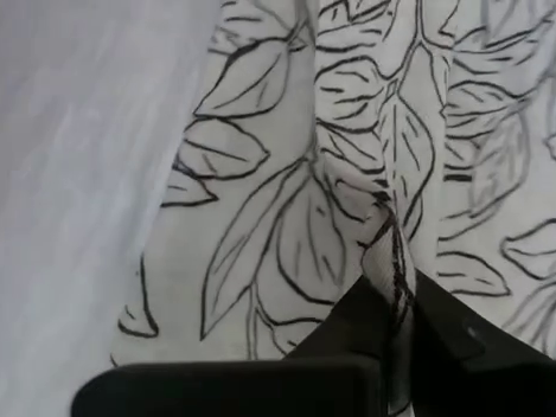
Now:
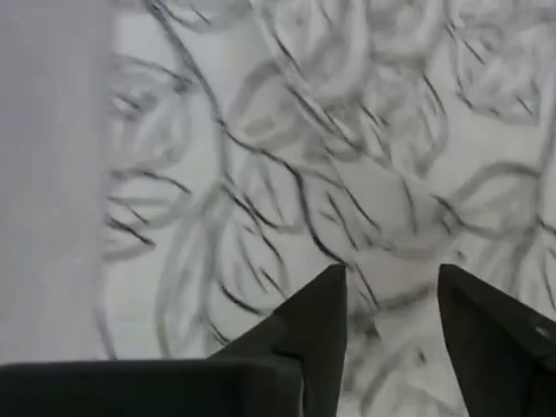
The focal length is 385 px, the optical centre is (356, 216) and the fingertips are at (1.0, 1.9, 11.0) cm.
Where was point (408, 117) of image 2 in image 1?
[497, 147]
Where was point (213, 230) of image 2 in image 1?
[285, 202]
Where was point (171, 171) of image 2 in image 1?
[256, 124]
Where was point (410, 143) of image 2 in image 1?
[493, 173]
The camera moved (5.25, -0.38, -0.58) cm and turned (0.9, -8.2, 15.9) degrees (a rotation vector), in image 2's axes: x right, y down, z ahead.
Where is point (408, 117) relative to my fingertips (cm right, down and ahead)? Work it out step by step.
Same point in image 1: (497, 147)
Lens distortion: small
Corrected for the turn = (497, 147) rotated by (-0.9, 8.2, -15.9) degrees = (536, 103)
Parallax in x = 536 − 408 = 128 px
Pixels from centre = 536 − 356 = 180 px
Depth = (focal length × move right − pixels from centre × move ahead) ÷ parallax = (385 × 5.25 − 180 × (-0.58)) ÷ 128 = (2021.25 − (-104.4)) ÷ 128 = 2125.65 ÷ 128 = 16.6 cm
Right of the camera = (x − centre x) × depth ÷ focal length = (408 − 356) × 16.6 ÷ 385 = 2.2 cm
Down from the camera = (y − centre y) × depth ÷ focal length = (117 − 216) × 16.6 ÷ 385 = -4.3 cm
From the fingertips = (right, down, depth) − fingertips = (2.2, -4.3, 16.6) − (1.0, 1.9, 11.0) = (1.2, -6.2, 5.6) cm
Between the fingers? no
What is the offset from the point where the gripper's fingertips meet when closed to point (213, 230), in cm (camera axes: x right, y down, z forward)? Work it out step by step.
Same point in image 1: (285, 202)
Lens distortion: small
Corrected for the turn = (285, 202) rotated by (-0.9, 8.2, -15.9) degrees = (340, 220)
Parallax in x = 340 − 213 = 127 px
Pixels from centre = 340 − 356 = -16 px
Depth = (focal length × move right − pixels from centre × move ahead) ÷ parallax = (385 × 5.25 − (-16) × (-0.58)) ÷ 127 = (2021.25 − 9.28) ÷ 127 = 2011.97 ÷ 127 = 15.8 cm
Right of the camera = (x − centre x) × depth ÷ focal length = (213 − 356) × 15.8 ÷ 385 = -5.9 cm
Down from the camera = (y − centre y) × depth ÷ focal length = (230 − 216) × 15.8 ÷ 385 = 0.6 cm
From the fingertips = (right, down, depth) − fingertips = (-5.9, 0.6, 15.8) − (1.0, 1.9, 11.0) = (-6.9, -1.3, 4.8) cm
Between the fingers? no
